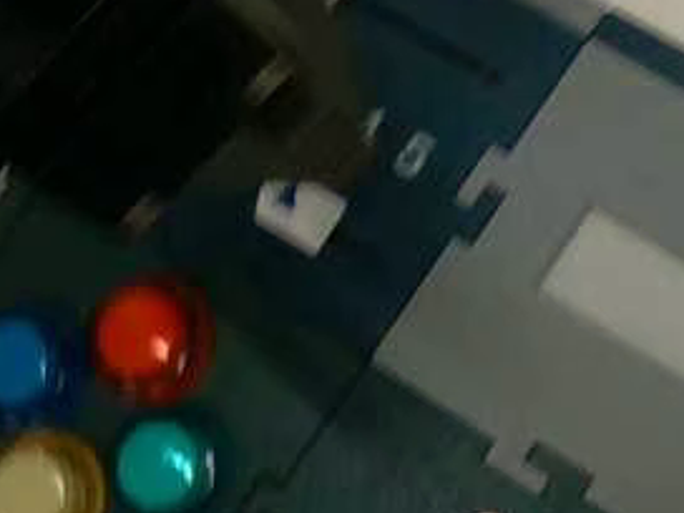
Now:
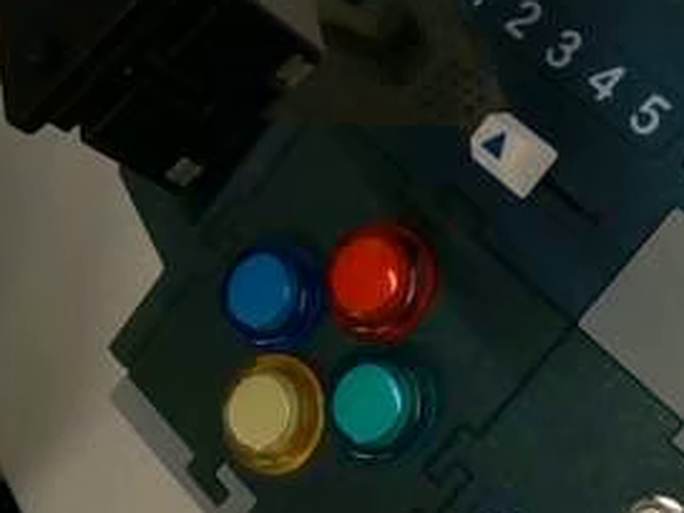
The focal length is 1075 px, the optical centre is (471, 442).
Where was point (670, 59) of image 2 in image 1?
[426, 104]
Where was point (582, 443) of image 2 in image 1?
[394, 475]
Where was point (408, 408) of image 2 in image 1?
[201, 468]
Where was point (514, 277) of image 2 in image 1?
[299, 320]
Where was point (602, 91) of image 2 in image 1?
[364, 137]
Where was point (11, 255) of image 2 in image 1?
out of view
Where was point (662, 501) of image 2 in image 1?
out of view
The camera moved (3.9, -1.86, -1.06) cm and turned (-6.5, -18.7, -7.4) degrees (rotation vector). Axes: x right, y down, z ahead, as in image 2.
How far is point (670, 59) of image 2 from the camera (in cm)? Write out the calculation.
In image 1: (426, 104)
Lens distortion: small
With the camera's turn undone = (426, 104) rotated by (6.5, 18.7, 7.4) degrees = (849, -36)
Disparity in x = 849 - 670 = 179 px
Pixels from centre = 849 - 471 = 378 px
Depth = (focal length * move right - pixels from centre * move ahead) / disparity = (1075 * 3.9 - 378 * (-1.06)) / 179 = (4192.5 - (-400.68)) / 179 = 4593.18 / 179 = 25.7 cm
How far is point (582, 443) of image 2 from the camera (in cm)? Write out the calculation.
In image 1: (394, 475)
Lens distortion: small
With the camera's turn undone = (394, 475) rotated by (6.5, 18.7, 7.4) degrees = (755, 364)
Disparity in x = 755 - 582 = 173 px
Pixels from centre = 755 - 471 = 284 px
Depth = (focal length * move right - pixels from centre * move ahead) / disparity = (1075 * 3.9 - 284 * (-1.06)) / 173 = (4192.5 - (-301.04)) / 173 = 4493.54 / 173 = 26.0 cm
